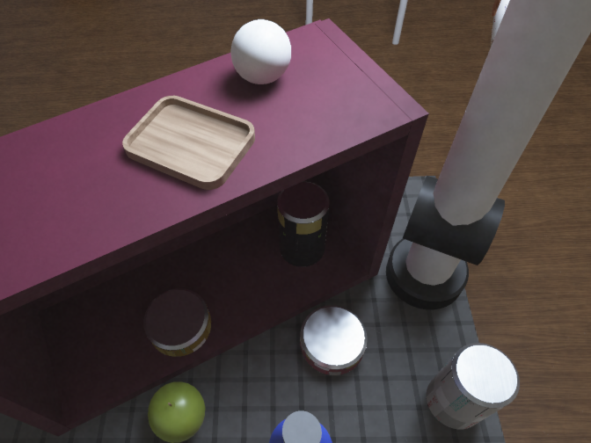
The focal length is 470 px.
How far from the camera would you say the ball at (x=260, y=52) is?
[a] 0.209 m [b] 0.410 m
b
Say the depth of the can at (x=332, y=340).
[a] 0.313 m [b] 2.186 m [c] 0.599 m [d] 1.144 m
c
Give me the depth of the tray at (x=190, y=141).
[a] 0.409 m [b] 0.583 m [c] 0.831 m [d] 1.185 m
a
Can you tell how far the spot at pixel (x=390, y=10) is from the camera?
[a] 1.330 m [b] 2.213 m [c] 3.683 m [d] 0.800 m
b
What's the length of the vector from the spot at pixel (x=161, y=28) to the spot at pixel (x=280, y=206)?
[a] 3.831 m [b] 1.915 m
b
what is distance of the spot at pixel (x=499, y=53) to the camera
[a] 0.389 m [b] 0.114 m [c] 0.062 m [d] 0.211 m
a
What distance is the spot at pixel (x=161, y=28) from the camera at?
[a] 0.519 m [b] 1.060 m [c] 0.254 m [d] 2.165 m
d
